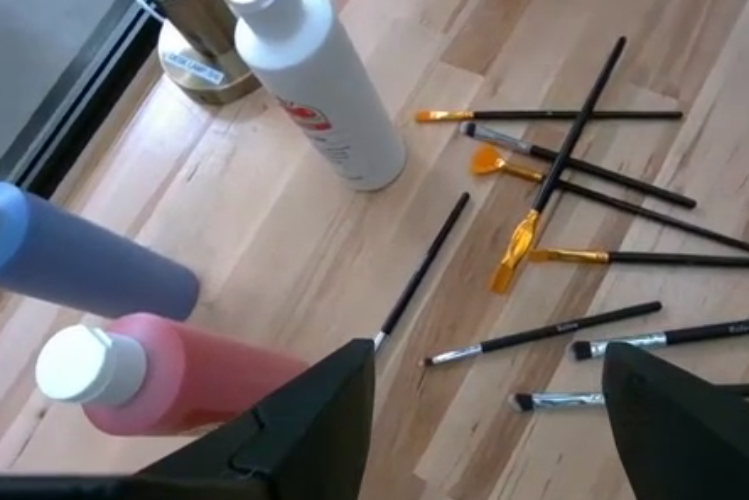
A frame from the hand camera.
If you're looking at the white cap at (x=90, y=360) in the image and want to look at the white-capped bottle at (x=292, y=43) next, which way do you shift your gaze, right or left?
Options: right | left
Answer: right
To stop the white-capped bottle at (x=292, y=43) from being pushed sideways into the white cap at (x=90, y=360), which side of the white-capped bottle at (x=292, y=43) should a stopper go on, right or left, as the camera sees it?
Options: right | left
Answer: left
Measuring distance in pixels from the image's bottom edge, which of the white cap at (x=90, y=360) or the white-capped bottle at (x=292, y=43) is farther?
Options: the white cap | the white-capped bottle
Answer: the white-capped bottle
